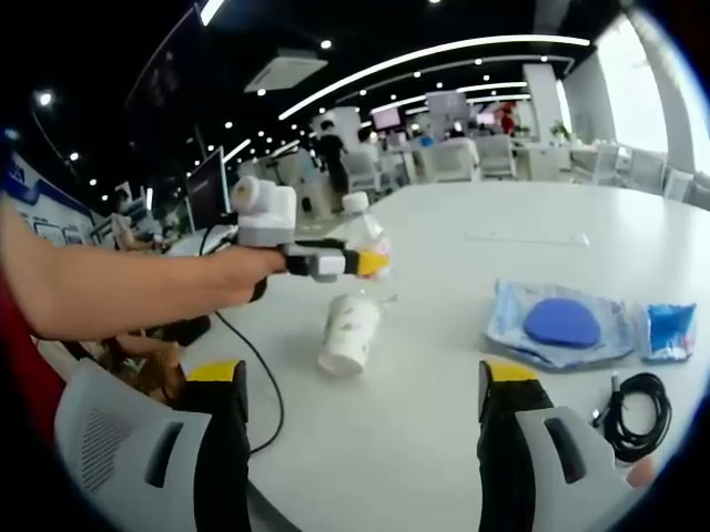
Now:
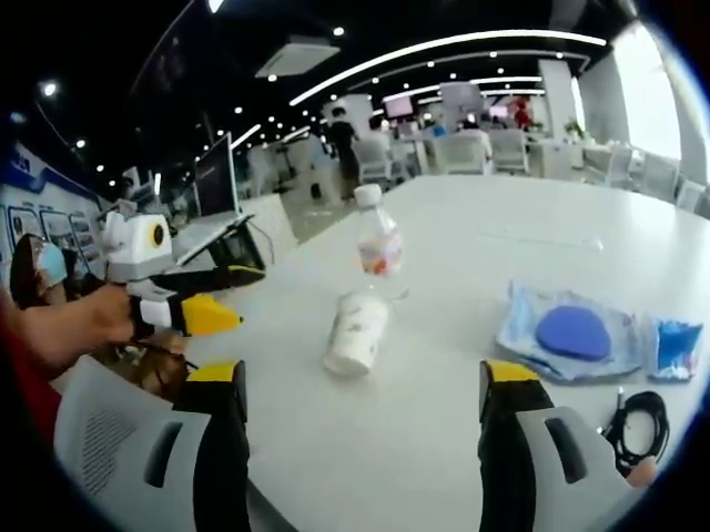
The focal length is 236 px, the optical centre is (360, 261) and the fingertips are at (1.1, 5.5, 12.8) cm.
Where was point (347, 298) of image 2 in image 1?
[340, 300]
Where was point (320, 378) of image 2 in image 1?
[315, 379]
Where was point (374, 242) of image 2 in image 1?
[362, 247]
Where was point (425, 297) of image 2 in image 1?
[415, 299]
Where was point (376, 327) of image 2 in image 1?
[368, 327]
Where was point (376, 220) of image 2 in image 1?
[364, 225]
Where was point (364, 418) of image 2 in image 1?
[359, 415]
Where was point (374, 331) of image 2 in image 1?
[366, 331]
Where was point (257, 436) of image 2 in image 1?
[258, 440]
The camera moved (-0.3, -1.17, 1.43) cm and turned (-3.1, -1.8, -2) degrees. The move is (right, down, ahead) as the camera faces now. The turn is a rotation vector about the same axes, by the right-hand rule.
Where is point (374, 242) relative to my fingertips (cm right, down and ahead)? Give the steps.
Match in image 1: (362, 247)
Lens distortion: small
With the camera's turn undone = (362, 247) rotated by (3.1, 1.8, 2) degrees = (370, 234)
Parallax in y = 234 - 242 = -8 px, too small to triangulate
Estimated depth: about 29.1 cm
Right of the camera = (x - centre x) * depth / focal length = (374 - 360) * 29.1 / 236 = 1.7 cm
Down from the camera = (y - centre y) * depth / focal length = (242 - 261) * 29.1 / 236 = -2.3 cm
From the fingertips = (right, down, depth) - fingertips = (1.7, -2.3, 29.1) - (1.1, 5.5, 12.8) = (0.6, -7.8, 16.3) cm
Would closing now pinch that exact spot? no
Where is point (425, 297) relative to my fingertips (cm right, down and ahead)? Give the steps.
Match in image 1: (415, 299)
Lens distortion: small
With the camera's turn undone = (415, 299) rotated by (3.1, 1.8, 2) degrees = (421, 288)
Parallax in y = 288 - 297 = -9 px, too small to triangulate
Estimated depth: about 34.6 cm
Right of the camera: about 9.9 cm
Down from the camera: about 5.5 cm
From the fingertips = (right, down, depth) - fingertips = (9.9, 5.5, 34.6) - (1.1, 5.5, 12.8) = (8.8, 0.0, 21.8) cm
Would closing now pinch that exact spot? no
